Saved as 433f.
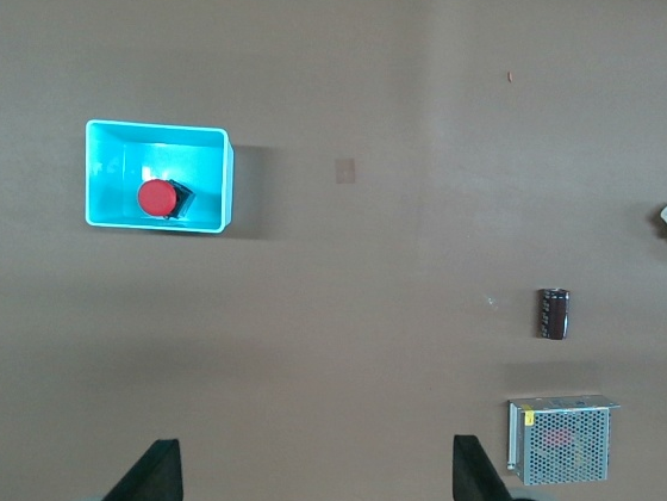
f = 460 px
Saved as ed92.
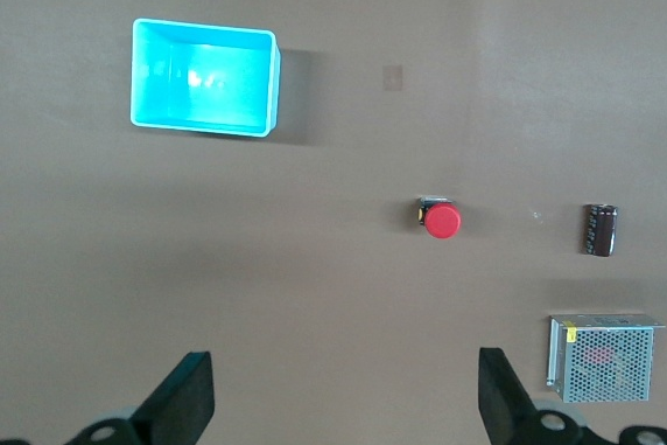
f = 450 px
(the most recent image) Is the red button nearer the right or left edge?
right

